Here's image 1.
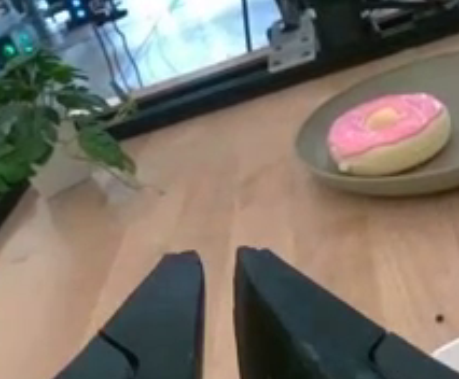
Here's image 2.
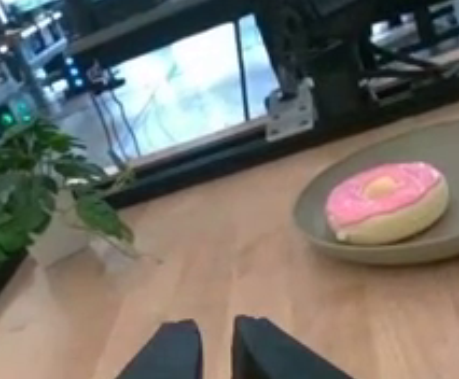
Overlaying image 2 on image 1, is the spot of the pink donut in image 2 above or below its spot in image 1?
below
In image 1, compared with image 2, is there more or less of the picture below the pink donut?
more
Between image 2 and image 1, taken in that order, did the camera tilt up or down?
down
